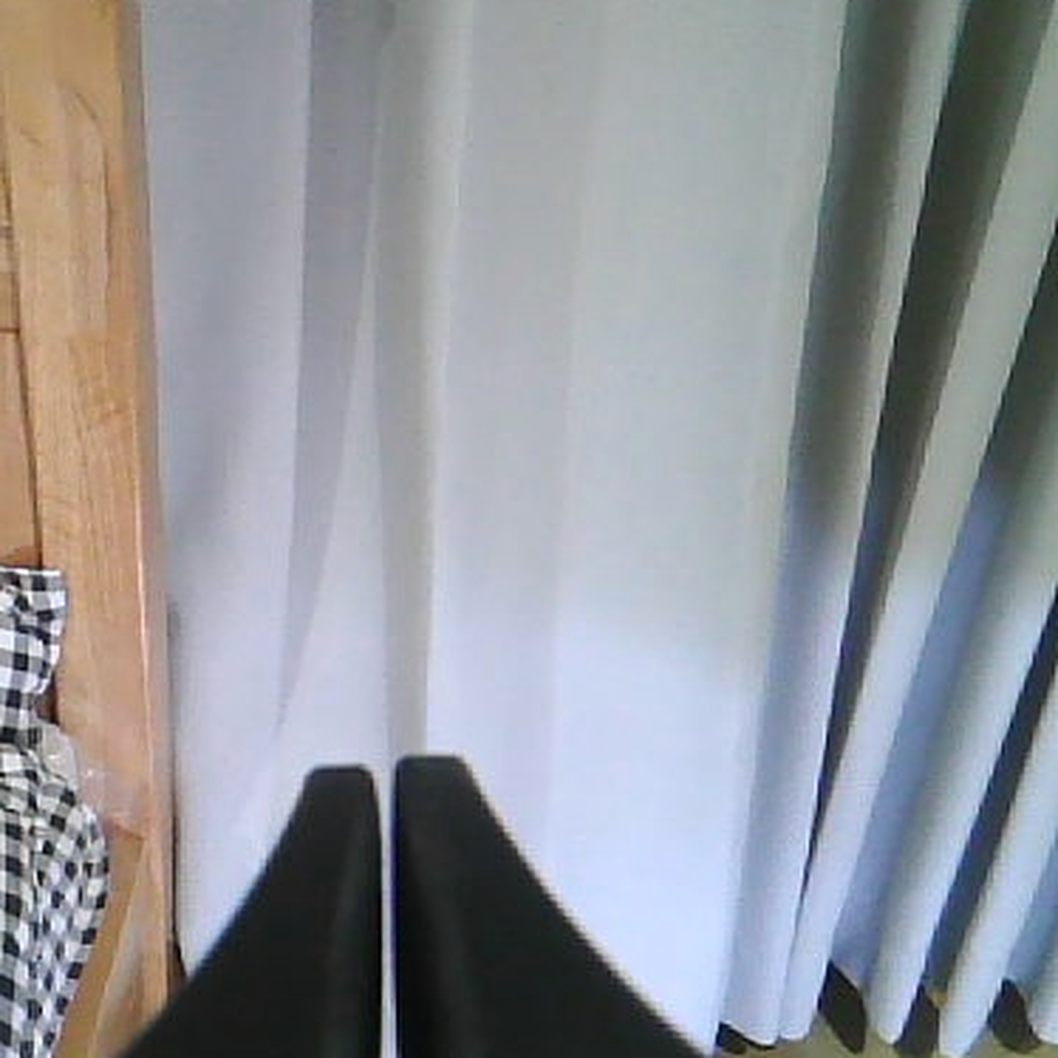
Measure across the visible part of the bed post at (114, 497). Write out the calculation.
True span ≈ 6.7 cm
Opposite edges: (38, 501), (157, 495)
Apparent span = √((157 - 38)² + (501 - 495)²) = 119 px
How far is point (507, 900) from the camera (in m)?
0.093
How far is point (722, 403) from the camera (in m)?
0.869
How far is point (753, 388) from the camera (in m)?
0.864
